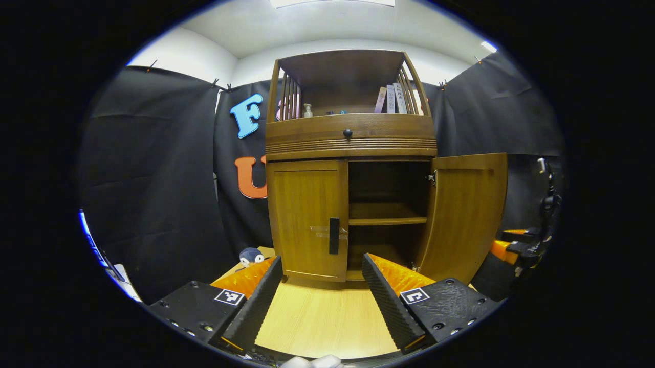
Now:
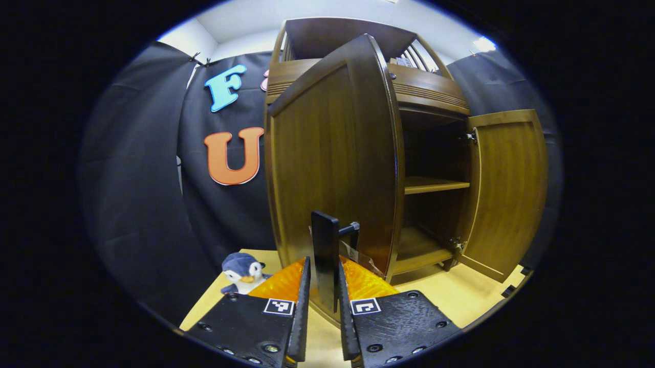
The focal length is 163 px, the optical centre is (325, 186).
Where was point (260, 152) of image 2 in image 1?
hidden
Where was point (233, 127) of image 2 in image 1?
[256, 152]
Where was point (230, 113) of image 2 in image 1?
[253, 140]
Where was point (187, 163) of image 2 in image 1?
[221, 179]
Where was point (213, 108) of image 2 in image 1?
[239, 135]
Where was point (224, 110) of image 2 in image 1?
[248, 137]
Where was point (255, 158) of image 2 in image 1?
hidden
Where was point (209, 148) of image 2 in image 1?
[238, 168]
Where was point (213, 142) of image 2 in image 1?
[241, 164]
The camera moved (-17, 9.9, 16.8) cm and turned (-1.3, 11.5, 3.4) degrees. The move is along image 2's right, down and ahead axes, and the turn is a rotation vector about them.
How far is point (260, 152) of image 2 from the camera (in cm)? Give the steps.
Match in image 1: hidden, so can't triangulate
Depth by eye ~ 68.4 cm
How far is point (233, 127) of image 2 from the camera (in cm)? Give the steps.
Match in image 1: (256, 152)
Lens distortion: too large to triangulate
Depth by eye ~ 64.5 cm
